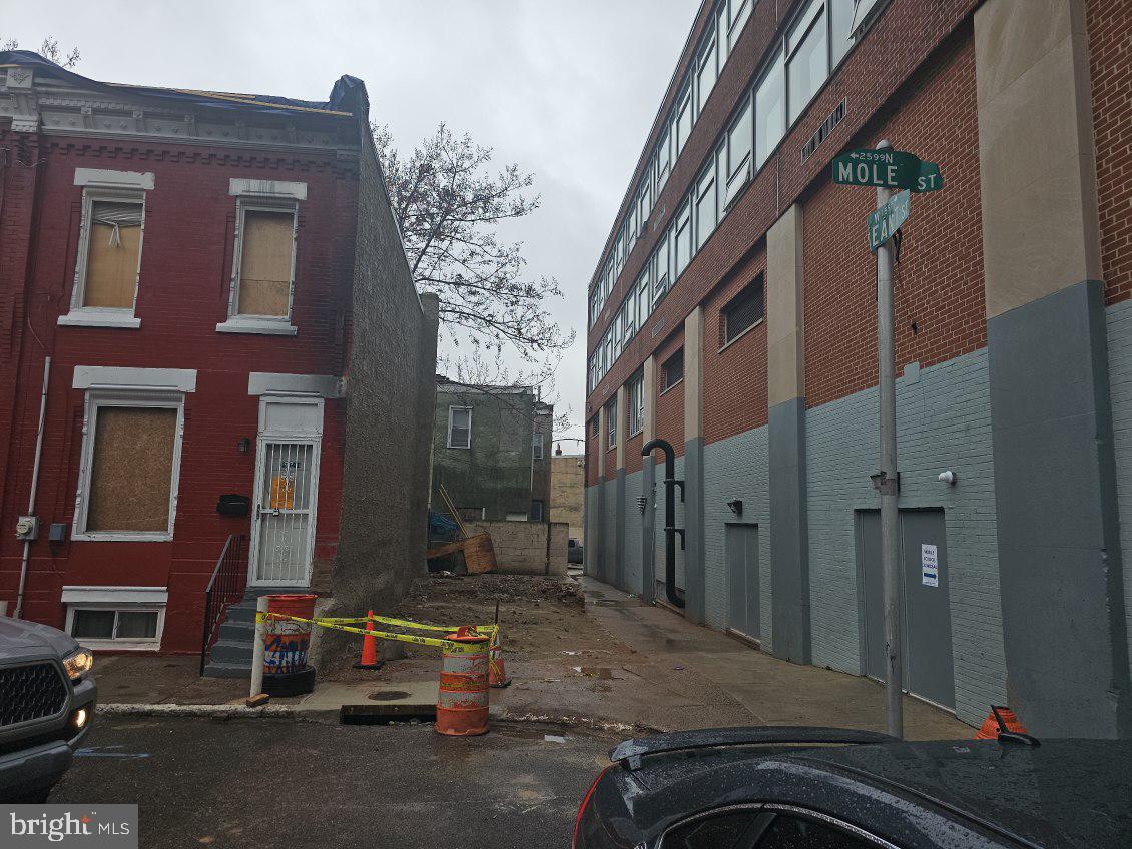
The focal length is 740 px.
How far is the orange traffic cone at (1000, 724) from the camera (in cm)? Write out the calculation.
Edge pixels: (976, 731), (1026, 731)
Physical span ≈ 33.8 cm
Apparent span = 1026 - 976 = 50 px
Distance from the camera = focal length · physical span / apparent span = 740 · 33.8 / 50 = 500.2 cm
